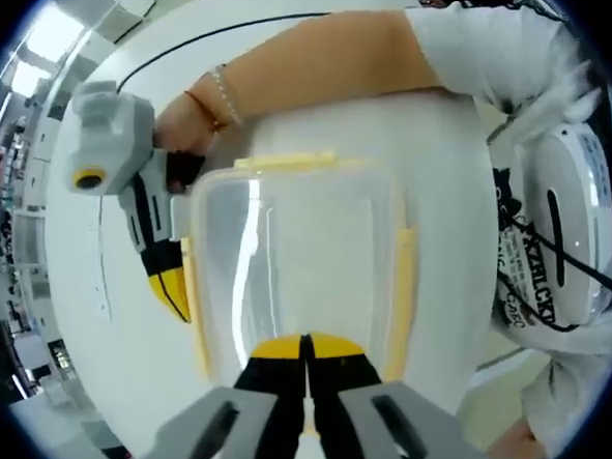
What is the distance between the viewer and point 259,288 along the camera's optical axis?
0.19 meters

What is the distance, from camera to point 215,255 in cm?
19.0

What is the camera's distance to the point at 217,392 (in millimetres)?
55

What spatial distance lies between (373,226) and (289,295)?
0.10 m

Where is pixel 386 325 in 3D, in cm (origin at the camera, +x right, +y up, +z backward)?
(7.7, -9.1, -18.2)

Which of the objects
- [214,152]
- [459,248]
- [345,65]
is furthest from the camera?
[214,152]

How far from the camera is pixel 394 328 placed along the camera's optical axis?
0.18m

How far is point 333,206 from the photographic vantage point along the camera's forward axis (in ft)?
0.62

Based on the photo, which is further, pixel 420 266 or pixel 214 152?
pixel 214 152

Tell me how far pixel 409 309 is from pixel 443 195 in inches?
4.52

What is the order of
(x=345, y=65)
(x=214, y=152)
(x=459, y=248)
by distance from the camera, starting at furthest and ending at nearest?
(x=214, y=152) > (x=459, y=248) > (x=345, y=65)

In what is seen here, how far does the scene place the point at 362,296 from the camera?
0.609 feet

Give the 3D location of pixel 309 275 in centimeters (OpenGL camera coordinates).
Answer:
(0.3, -4.0, -19.1)

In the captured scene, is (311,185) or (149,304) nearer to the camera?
(311,185)

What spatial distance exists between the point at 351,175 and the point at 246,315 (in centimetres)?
16.4

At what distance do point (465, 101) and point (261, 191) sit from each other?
26.2 centimetres

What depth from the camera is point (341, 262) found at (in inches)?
7.42

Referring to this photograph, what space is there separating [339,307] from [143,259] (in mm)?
175

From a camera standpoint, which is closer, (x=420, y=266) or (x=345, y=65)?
(x=345, y=65)

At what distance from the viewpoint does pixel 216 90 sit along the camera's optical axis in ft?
0.51

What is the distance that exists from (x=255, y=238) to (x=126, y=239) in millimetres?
217

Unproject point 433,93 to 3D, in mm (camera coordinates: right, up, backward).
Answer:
(145, 155, -182)

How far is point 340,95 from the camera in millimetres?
177
